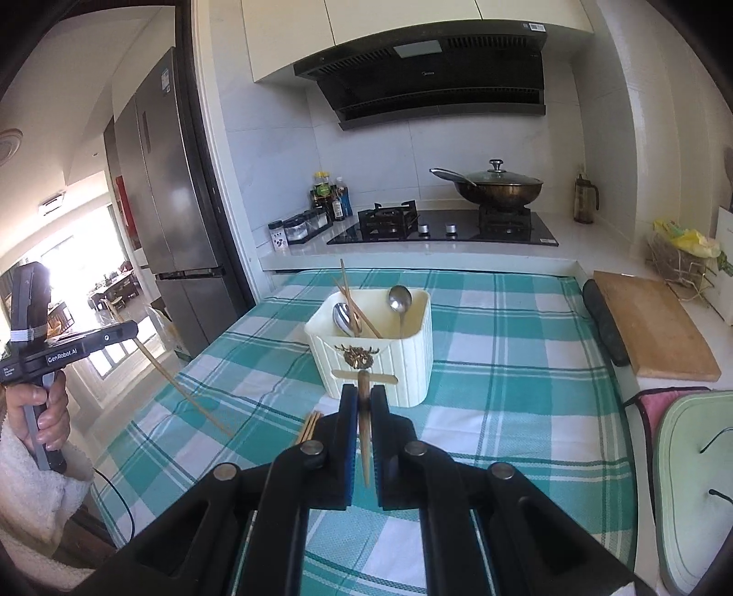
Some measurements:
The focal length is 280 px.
[request] From this vantage point, how far off is the spot at pixel (579, 228)? Give it in m. Just the number.
[reply] 0.744
[request] From this vantage point, how far off is the spot at pixel (404, 185)? Give it in m. Just the number.
[reply] 1.187
[request] From this vantage point, how far off is the spot at pixel (189, 201)? Give it in m. Just the number.
[reply] 0.899
[request] From this vantage point, how far off is the spot at pixel (336, 374)? Give it in m. Just the number.
[reply] 0.392
